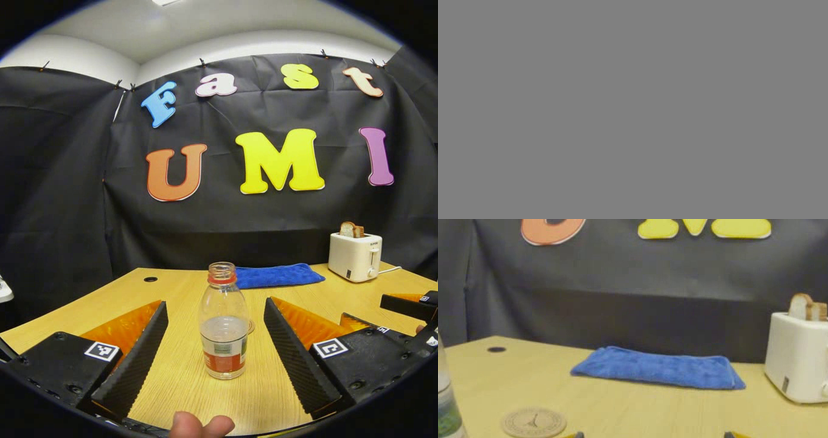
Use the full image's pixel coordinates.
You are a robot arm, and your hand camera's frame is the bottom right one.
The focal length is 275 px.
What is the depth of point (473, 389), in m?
0.406
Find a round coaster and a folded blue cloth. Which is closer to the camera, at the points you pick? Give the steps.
Round coaster: pixel (534, 422), depth: about 32.9 cm
Folded blue cloth: pixel (660, 367), depth: about 58.7 cm
Comparison: 32.9 < 58.7
Answer: round coaster
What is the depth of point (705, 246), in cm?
68.1
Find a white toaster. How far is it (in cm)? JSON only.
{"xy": [810, 356], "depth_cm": 41.4}
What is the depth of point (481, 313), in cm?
89.1
